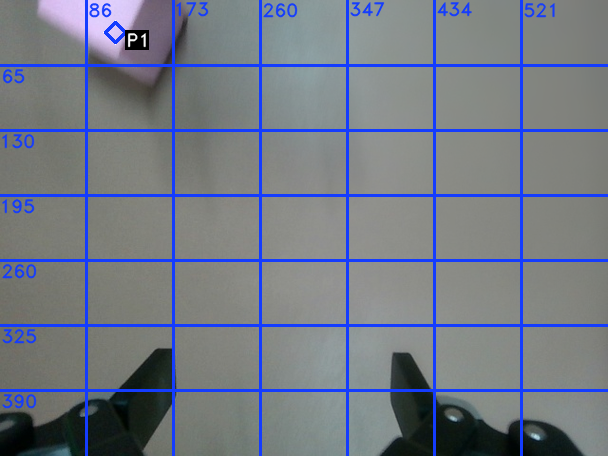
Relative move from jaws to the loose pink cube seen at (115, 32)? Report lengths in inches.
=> left by 4.5 in; up by 7.3 in; forward by 3.6 in
